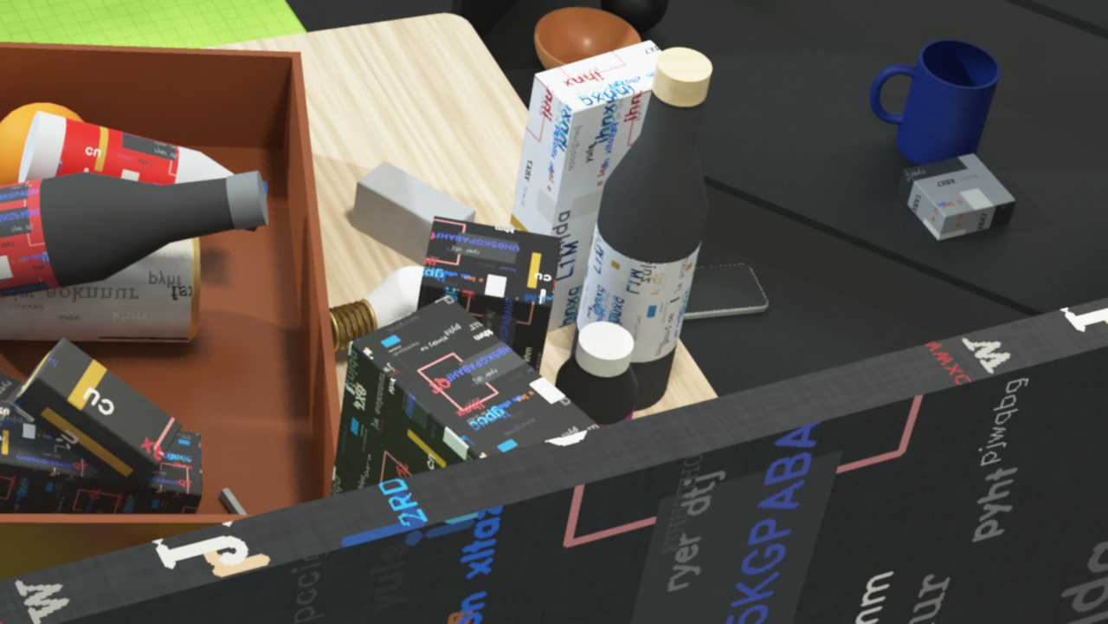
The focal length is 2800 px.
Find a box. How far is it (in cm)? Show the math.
Pixel: (96, 415)
Opposite edges: (34, 370), (160, 461)
Size in pixels = sqrt((160 - 34)^2 + (461 - 370)^2) = 155 px
Physical size ≈ 7.9 cm
Depth = focal length * physical size / size in pixels = 2800 * 7.9 / 155 = 142.7 cm
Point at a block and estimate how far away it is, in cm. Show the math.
Pixel: (402, 210)
Opposite edges: (390, 247), (425, 184)
Size in pixels = sqrt((425 - 390)^2 + (247 - 184)^2) = 72 px
Physical size ≈ 4.5 cm
Depth = focal length * physical size / size in pixels = 2800 * 4.5 / 72 = 175.0 cm
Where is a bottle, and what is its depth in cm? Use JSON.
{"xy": [111, 224], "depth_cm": 150.4}
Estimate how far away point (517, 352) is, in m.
1.534
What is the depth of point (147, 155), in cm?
158.6
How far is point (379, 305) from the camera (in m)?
1.618
